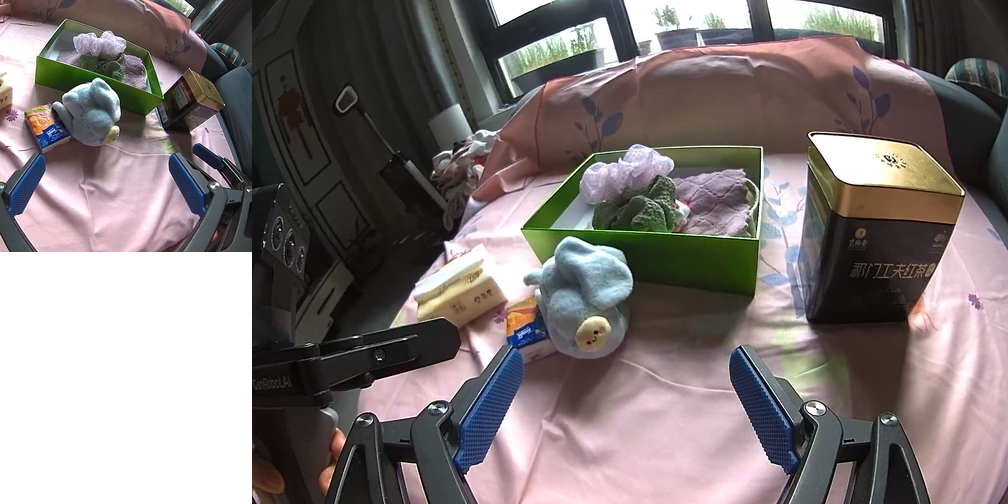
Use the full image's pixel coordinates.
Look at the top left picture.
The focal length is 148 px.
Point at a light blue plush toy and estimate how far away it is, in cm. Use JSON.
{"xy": [92, 112], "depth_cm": 21.1}
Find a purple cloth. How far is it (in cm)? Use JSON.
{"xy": [134, 70], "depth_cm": 38.6}
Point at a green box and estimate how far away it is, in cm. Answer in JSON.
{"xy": [76, 74], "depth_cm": 25.8}
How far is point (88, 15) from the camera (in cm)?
47.6
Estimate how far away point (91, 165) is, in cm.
23.3
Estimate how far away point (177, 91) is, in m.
0.334
